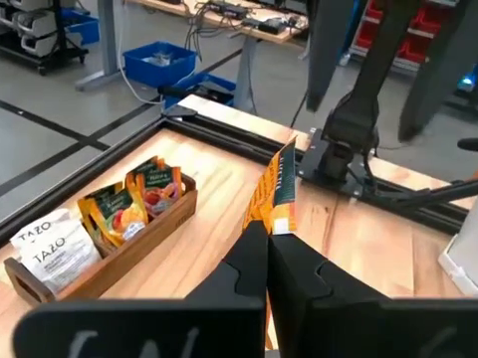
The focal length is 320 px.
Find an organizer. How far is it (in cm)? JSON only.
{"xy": [111, 268], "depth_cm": 38.2}
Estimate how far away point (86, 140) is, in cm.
207.9
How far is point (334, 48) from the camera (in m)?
0.103
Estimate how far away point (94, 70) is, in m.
2.952
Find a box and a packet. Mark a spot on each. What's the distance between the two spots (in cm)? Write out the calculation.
Box: at (148, 74), depth ~ 276.4 cm
Packet: at (157, 182), depth ~ 46.4 cm
Gap in the image plane ~ 112.9 cm
Depth gap = 276.4 - 46.4 = 230.0 cm
Total distance = sqrt(gap in the image plane**2 + depth gap**2) = sqrt(112.9**2 + 230.0**2) = 256.2 cm
